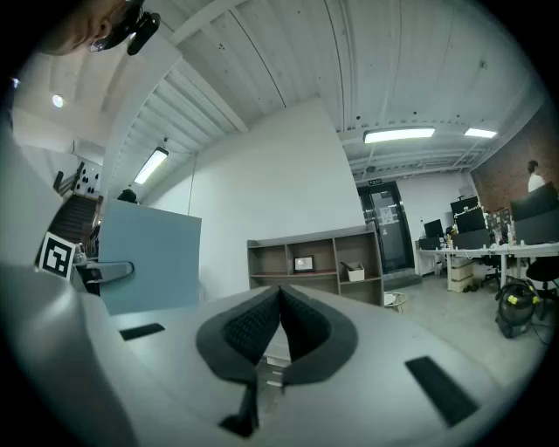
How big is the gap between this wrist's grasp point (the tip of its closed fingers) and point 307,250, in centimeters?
84.3

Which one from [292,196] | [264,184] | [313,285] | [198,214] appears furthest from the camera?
[198,214]

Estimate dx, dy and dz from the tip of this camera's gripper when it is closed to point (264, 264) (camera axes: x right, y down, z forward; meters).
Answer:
(-0.110, 0.286, 0.910)

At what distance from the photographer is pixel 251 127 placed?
1415 mm

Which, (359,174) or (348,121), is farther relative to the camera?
(359,174)

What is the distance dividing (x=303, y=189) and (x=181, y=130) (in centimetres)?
183.7

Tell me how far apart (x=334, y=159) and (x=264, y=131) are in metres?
0.88

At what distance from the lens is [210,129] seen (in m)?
1.46

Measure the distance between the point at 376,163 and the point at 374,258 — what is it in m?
2.62

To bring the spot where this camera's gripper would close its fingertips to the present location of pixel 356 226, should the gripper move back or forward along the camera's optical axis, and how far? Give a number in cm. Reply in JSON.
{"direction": "forward", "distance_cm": 70.2}

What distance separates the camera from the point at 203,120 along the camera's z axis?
1.30m

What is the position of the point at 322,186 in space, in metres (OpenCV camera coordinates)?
(0.337, -0.271, 0.964)

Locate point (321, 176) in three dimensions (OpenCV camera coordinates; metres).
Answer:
(0.339, -0.355, 0.980)

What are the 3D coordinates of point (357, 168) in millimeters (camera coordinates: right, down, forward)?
(1717, -1151, 2505)

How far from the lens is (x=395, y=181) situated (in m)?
2.90

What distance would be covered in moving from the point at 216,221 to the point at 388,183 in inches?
166.87

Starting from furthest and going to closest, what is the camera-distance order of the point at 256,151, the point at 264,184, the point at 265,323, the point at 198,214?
the point at 198,214 → the point at 256,151 → the point at 264,184 → the point at 265,323

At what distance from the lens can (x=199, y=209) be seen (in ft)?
4.82

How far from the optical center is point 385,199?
2999 mm

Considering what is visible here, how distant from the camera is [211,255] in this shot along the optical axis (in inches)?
49.72

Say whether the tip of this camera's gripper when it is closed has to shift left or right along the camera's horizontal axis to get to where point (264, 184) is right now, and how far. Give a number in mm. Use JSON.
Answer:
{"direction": "left", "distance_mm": 127}

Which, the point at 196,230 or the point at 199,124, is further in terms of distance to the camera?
the point at 199,124

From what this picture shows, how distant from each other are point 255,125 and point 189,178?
1.23 meters

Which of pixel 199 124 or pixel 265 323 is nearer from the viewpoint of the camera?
pixel 265 323

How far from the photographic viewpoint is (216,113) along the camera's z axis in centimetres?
125.3

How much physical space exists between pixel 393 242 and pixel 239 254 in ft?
12.11

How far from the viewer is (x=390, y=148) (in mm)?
1896
